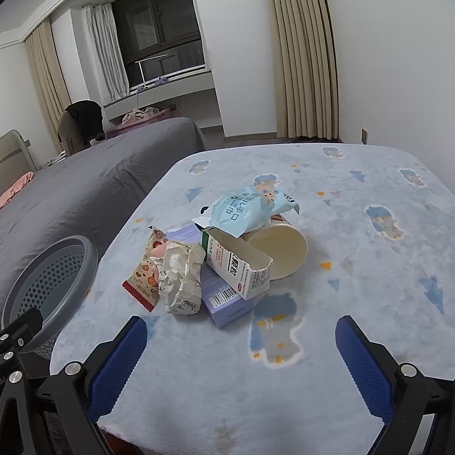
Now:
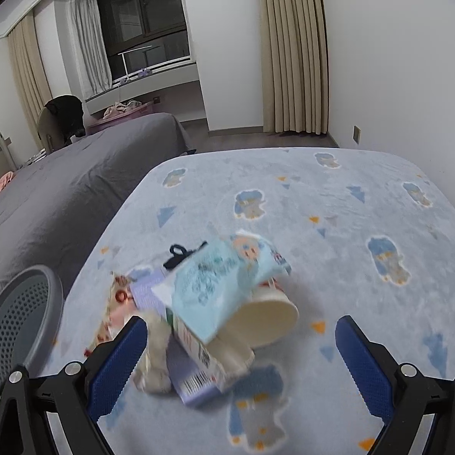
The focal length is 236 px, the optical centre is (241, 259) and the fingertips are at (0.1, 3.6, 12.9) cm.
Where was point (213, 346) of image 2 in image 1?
[242, 247]
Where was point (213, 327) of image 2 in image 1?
[243, 230]
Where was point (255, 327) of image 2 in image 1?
[273, 251]
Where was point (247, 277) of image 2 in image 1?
[267, 206]
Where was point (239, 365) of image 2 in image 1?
[262, 266]
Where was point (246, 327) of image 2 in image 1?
[265, 250]
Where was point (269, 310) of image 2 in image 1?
[284, 238]
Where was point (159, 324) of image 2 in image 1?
[195, 249]
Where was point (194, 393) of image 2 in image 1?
[222, 304]
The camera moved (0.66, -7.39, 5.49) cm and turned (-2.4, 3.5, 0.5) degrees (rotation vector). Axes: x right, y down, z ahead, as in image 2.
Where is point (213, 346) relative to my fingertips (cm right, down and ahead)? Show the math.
Same point in image 1: (242, 247)
Lens distortion: small
Without the rotation = (242, 247) rotated by (2.4, -3.5, -0.5) degrees = (227, 237)
Parallax in y = 237 − 346 = -109 px
Pixels from centre = 237 − 259 = -22 px
Depth = (focal length × move down − pixels from centre × move ahead) / parallax = (236 × (-7.39) − (-22) × 5.49) / (-109) = (-1744.04 − (-120.78)) / (-109) = -1623.26 / (-109) = 14.9 cm
Right of the camera ≈ -1.9 cm
Down from the camera ≈ 5.8 cm
Offset = (right, down, depth) − fingertips = (-1.9, 5.8, 14.9) − (0.1, 3.6, 12.9) = (-2.0, 2.2, 2.0) cm
Would the fingertips close on that exact spot? no
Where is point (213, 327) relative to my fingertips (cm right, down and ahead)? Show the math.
Same point in image 1: (243, 230)
Lens distortion: small
Without the rotation = (243, 230) rotated by (2.4, -3.5, -0.5) degrees = (228, 220)
Parallax in y = 220 − 327 = -107 px
Pixels from centre = 220 − 259 = -39 px
Depth = (focal length × move down − pixels from centre × move ahead) / parallax = (236 × (-7.39) − (-39) × 5.49) / (-107) = (-1744.04 − (-214.11)) / (-107) = -1529.93 / (-107) = 14.3 cm
Right of the camera ≈ -1.8 cm
Down from the camera ≈ 4.3 cm
Offset = (right, down, depth) − fingertips = (-1.8, 4.3, 14.3) − (0.1, 3.6, 12.9) = (-1.9, 0.7, 1.4) cm
Would the fingertips close on that exact spot? maybe
